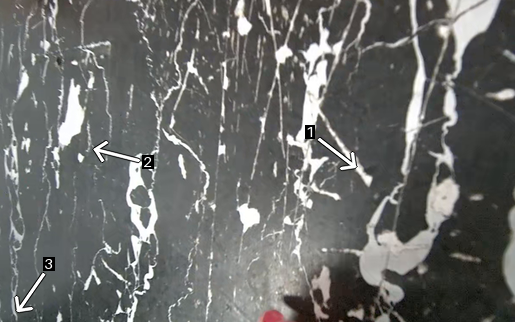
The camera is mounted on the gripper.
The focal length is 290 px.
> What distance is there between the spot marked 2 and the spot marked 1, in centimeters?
15.9
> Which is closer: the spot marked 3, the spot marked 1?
spot marked 1
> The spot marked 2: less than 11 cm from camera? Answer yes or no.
no
